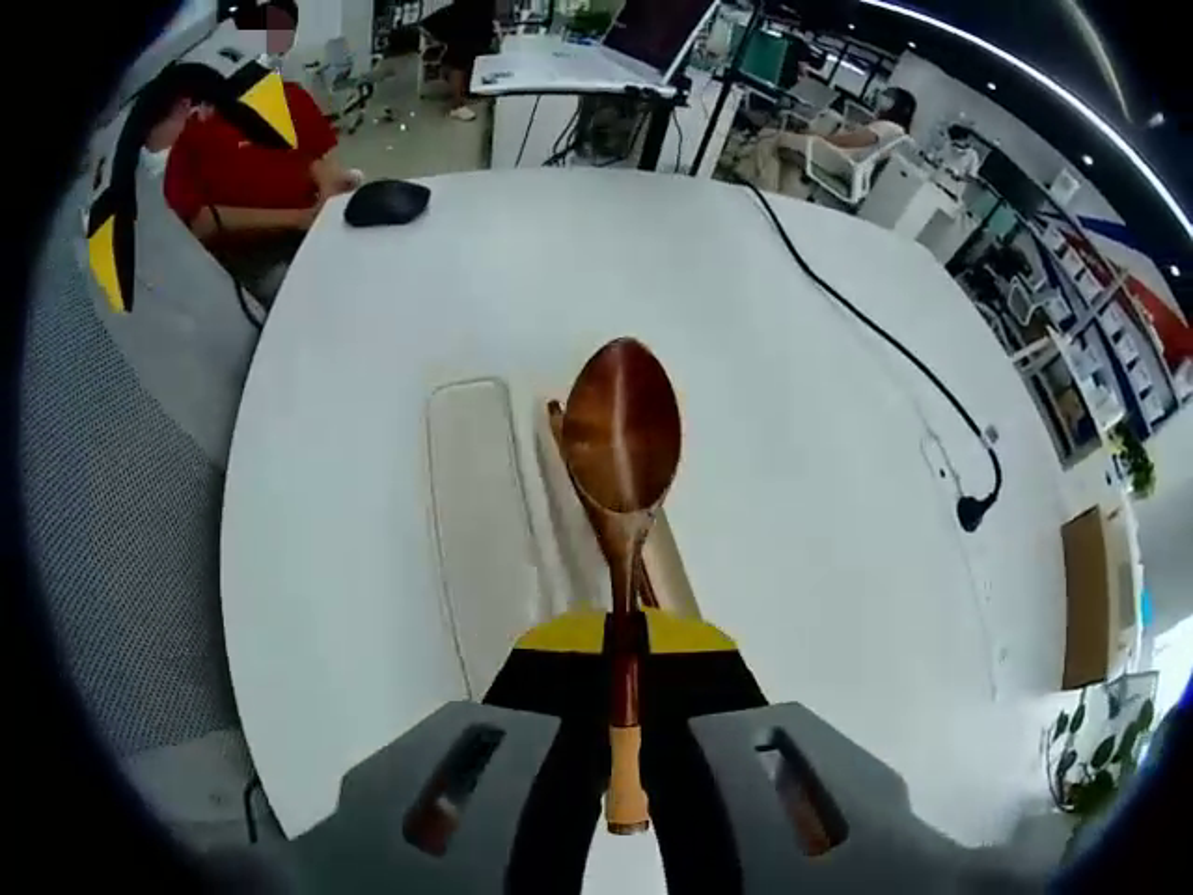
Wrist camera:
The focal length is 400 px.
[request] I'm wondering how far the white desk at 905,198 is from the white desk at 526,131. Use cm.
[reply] 283 centimeters
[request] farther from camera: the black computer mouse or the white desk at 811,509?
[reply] the black computer mouse
